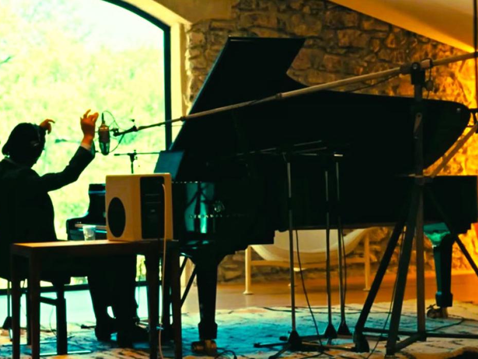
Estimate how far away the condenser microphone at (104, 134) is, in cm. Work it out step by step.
Edges: (103, 112), (105, 155)
Actual span across the view ≈ 24.1 cm
Apparent span = √((105 − 103)² + (155 − 112)²) = 43 px
Focal length ≈ 880 px
Depth = focal length × actual span ÷ apparent span = 880 × 24.1 ÷ 43 = 493.2 cm
